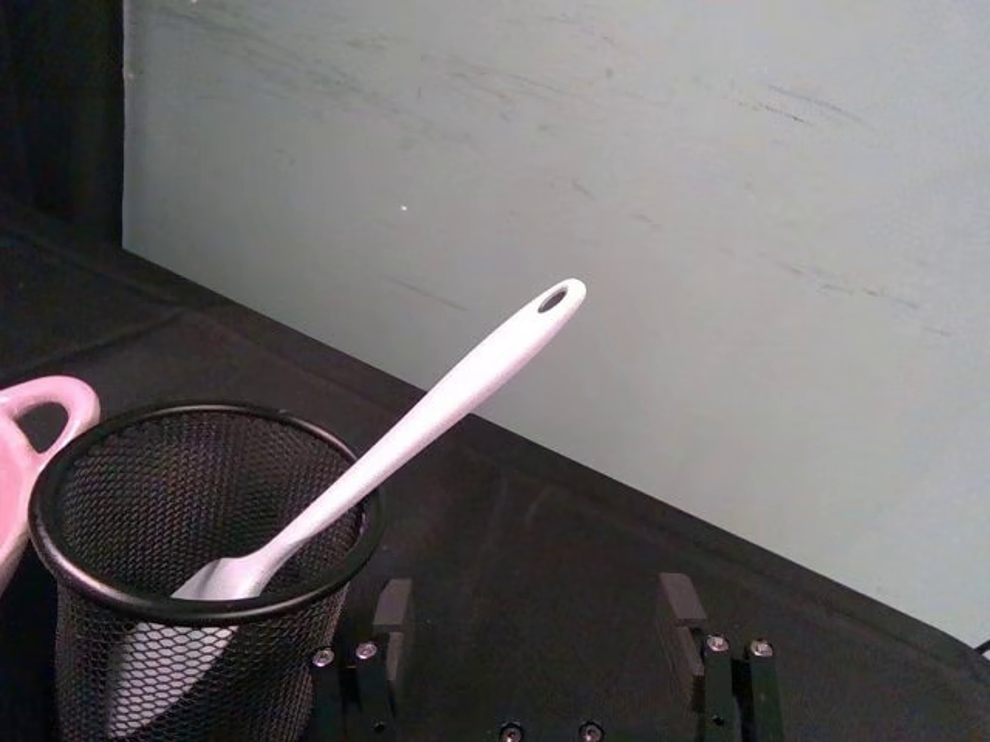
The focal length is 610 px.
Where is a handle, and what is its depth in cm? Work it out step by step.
Position in the image: (531, 328)
Endpoints: (270, 557), (582, 284)
Apparent span = √((582 − 270)² + (557 − 284)²) = 415 px
Actual span ≈ 12.2 cm
Depth = focal length × actual span / apparent span = 610 × 12.2 / 415 = 17.9 cm
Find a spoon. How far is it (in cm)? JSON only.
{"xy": [232, 578], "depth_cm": 17.8}
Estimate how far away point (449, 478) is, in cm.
37.3
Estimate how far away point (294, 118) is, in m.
0.739
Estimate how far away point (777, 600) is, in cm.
36.5
